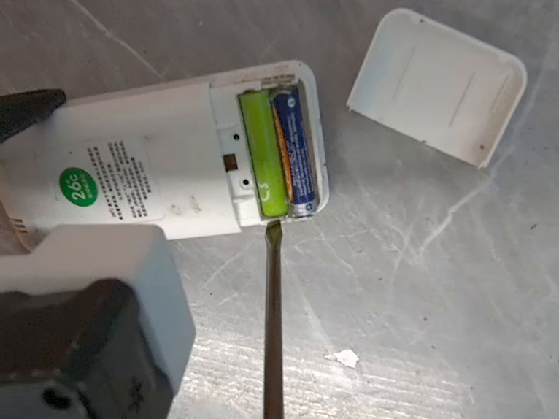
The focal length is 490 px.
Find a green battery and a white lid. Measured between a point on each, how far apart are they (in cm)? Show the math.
Green battery: at (258, 117), depth ≈ 16.9 cm
White lid: at (438, 84), depth ≈ 17.9 cm
Difference in the image plane ≈ 6.7 cm
Depth difference = 17.9 − 16.9 = 1.0 cm
Total distance = √(difference in the image plane² + depth difference²) = √(6.7² + 1.0²) = 6.8 cm
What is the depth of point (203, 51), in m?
0.194
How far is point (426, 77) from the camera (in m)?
0.180
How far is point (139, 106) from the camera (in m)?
0.174
